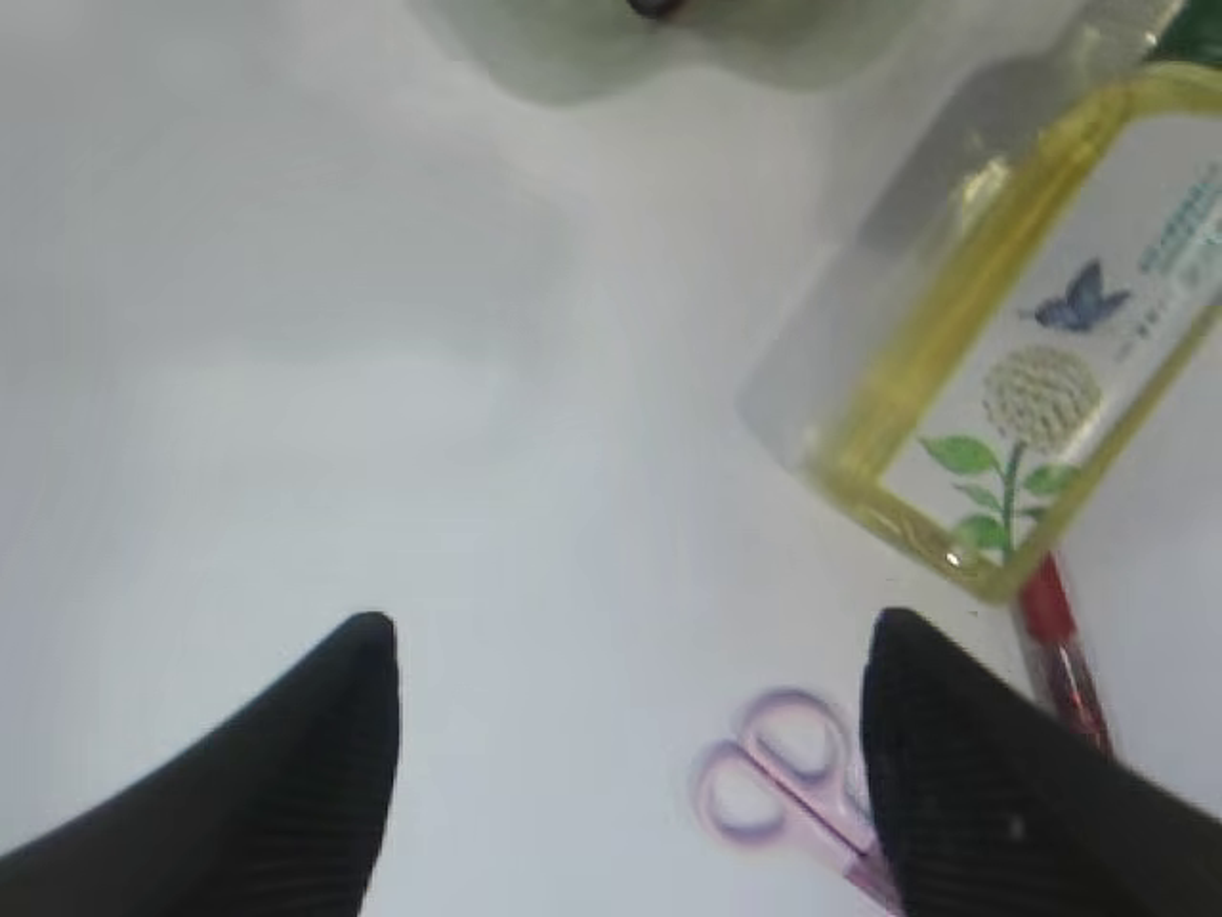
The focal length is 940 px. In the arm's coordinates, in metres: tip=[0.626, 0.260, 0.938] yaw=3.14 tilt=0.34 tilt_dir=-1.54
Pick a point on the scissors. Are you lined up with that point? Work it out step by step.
Scissors: at (821, 816)
Going straight down, the gripper lands at: (627, 513)
Error right in the image: about 0.061 m
Error up in the image: about -0.094 m
Image right, in the arm's axes = (cos(yaw), sin(yaw)) = (cos(3.14), sin(3.14)) = (-1.000, 0.002)
Image up, in the arm's axes = (-sin(yaw), cos(yaw)) = (-0.002, -1.000)
Move = error right * image right + error up * image up = 0.061 * (-1.000, 0.002) + (-0.094) * (-0.002, -1.000) = (-0.061, 0.094) m
New position = tip + move = (0.626, 0.260) + (-0.061, 0.094) = (0.565, 0.354) m
Length of the move = sqrt((-0.061)^2 + 0.094^2) = 0.112 m
Lined up (within 0.02 m)? 0.112 >= 0.02, so no
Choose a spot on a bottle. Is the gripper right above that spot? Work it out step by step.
Bottle: at (1054, 325)
Going straight down, the gripper lands at: (627, 513)
Error right in the image: about 0.102 m
Error up in the image: about 0.054 m
Image right, in the arm's axes = (cos(yaw), sin(yaw)) = (cos(3.14), sin(3.14)) = (-1.000, 0.002)
Image up, in the arm's axes = (-sin(yaw), cos(yaw)) = (-0.002, -1.000)
Move = error right * image right + error up * image up = 0.102 * (-1.000, 0.002) + 0.054 * (-0.002, -1.000) = (-0.102, -0.054) m
New position = tip + move = (0.626, 0.260) + (-0.102, -0.054) = (0.524, 0.206) m
Length of the move = sqrt((-0.102)^2 + (-0.054)^2) = 0.115 m
Lined up (within 0.02 m)? 0.115 >= 0.02, so no
